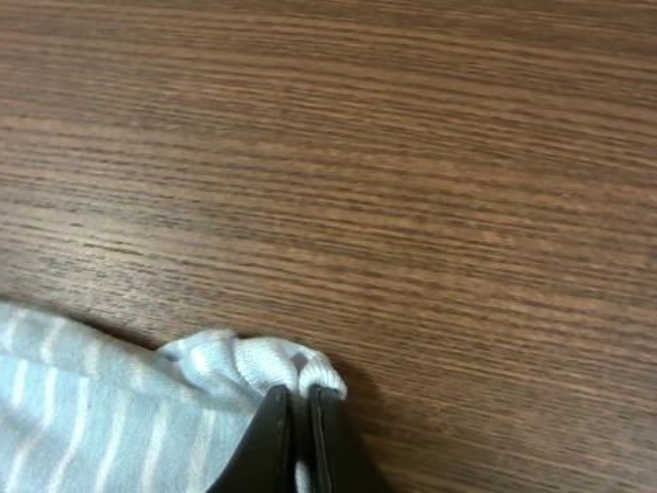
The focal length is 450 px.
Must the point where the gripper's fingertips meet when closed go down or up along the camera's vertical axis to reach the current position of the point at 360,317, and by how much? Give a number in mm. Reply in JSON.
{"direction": "up", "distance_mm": 18}

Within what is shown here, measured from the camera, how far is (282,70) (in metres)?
0.123

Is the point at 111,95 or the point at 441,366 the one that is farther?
the point at 111,95

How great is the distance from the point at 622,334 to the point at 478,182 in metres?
0.046

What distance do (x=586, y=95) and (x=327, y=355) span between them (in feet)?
0.295

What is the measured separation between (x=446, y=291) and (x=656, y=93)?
0.231ft

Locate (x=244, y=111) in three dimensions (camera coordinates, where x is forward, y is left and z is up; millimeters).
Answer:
(122, 23, 37)

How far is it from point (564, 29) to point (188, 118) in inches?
4.04

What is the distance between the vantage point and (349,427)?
7.3 cm

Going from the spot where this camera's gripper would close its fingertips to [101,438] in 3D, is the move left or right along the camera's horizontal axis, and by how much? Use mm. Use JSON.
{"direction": "left", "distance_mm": 51}

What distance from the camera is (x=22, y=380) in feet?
0.363

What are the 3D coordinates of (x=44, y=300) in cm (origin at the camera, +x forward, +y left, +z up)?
(11.6, 7.7, -1.5)

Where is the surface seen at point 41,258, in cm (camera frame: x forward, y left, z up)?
(11.9, 7.9, -0.3)

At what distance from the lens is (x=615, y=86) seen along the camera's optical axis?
0.364 ft

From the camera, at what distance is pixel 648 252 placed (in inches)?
4.00

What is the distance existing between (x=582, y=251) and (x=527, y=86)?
0.043 m

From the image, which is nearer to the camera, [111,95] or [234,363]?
[234,363]

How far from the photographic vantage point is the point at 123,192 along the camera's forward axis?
12.1cm

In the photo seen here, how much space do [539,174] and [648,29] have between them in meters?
0.048

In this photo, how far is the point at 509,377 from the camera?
0.324 ft

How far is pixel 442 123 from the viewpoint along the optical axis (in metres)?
0.114

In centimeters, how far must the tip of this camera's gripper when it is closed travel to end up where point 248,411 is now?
1.7

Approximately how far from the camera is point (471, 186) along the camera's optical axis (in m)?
0.109

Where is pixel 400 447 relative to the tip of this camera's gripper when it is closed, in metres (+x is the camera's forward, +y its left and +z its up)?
(0.003, -0.020, -0.010)

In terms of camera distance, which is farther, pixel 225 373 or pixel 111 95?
pixel 111 95
